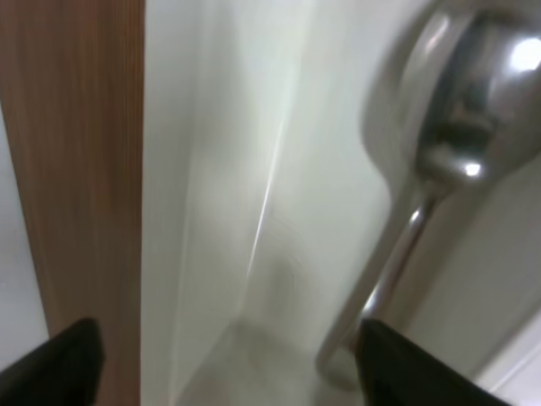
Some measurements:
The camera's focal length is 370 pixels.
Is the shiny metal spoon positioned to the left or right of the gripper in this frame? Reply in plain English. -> I'd say right.
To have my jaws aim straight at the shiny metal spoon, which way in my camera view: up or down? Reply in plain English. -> I'd say up.
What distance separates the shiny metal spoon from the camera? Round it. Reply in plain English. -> 4 inches from the camera.
